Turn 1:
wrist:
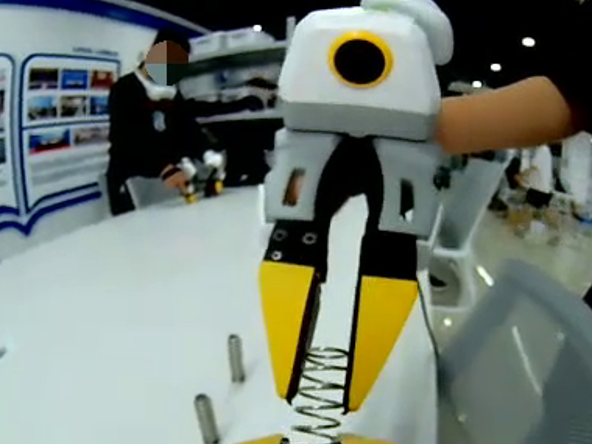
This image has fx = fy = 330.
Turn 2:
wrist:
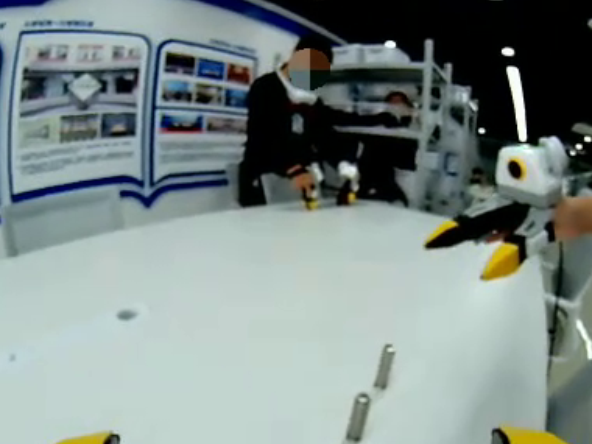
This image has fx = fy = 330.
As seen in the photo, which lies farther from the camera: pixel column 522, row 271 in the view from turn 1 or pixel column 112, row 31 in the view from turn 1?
pixel column 112, row 31 in the view from turn 1
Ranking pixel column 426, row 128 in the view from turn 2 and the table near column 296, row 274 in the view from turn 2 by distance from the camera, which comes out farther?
Pixel column 426, row 128 in the view from turn 2 sits farther back.
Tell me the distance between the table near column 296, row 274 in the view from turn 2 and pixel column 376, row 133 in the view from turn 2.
roughly 191.3 cm
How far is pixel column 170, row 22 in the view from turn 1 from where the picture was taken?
About 278.8 cm from the camera.
